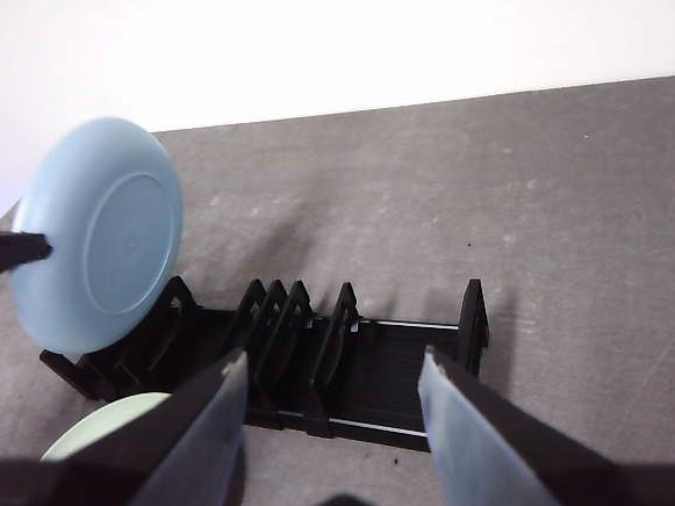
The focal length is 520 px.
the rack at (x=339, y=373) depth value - 46.7 centimetres
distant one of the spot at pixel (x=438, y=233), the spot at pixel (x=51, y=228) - The spot at pixel (x=438, y=233)
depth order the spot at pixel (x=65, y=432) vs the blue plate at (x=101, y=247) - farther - The spot at pixel (x=65, y=432)
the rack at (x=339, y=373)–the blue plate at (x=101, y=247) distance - 22.4 centimetres
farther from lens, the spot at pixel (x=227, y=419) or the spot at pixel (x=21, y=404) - The spot at pixel (x=21, y=404)
